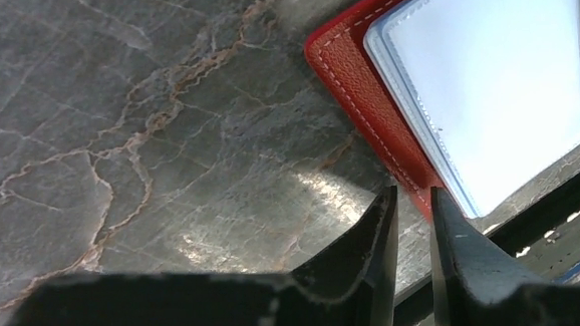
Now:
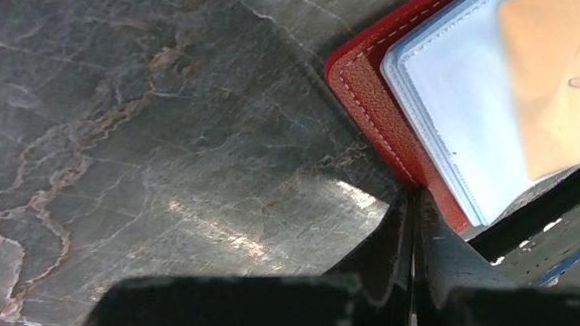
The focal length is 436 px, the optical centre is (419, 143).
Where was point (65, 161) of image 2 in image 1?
[161, 105]
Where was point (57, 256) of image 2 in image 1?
[139, 203]
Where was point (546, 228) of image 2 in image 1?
[569, 218]
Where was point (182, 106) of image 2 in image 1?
[263, 58]
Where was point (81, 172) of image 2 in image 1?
[172, 117]
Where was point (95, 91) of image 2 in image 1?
[196, 38]
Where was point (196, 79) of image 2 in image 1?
[278, 33]
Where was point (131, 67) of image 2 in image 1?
[228, 17]
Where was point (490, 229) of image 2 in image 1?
[516, 218]
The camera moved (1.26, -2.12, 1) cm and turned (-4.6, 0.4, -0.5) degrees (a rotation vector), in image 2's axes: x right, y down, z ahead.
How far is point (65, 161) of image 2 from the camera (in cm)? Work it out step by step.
In image 1: (161, 105)
Lens distortion: small
With the camera's turn undone = (161, 105) rotated by (4.6, -0.4, 0.5) degrees = (155, 67)
Parallax in y = 67 - 161 = -94 px
Pixels from centre = 67 - 143 = -76 px
Depth = (focal length · move down - pixels from centre · move ahead) / parallax = (436 · (-2.12) - (-76) · 1) / (-94) = (-924.32 - (-76)) / (-94) = -848.32 / (-94) = 9.0 cm
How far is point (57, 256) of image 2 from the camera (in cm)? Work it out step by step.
In image 1: (139, 203)
Lens distortion: small
With the camera's turn undone = (139, 203) rotated by (4.6, -0.4, 0.5) degrees = (136, 165)
Parallax in y = 165 - 256 = -91 px
Pixels from centre = 165 - 143 = 22 px
Depth = (focal length · move down - pixels from centre · move ahead) / parallax = (436 · (-2.12) - 22 · 1) / (-91) = (-924.32 - 22) / (-91) = -946.32 / (-91) = 10.4 cm
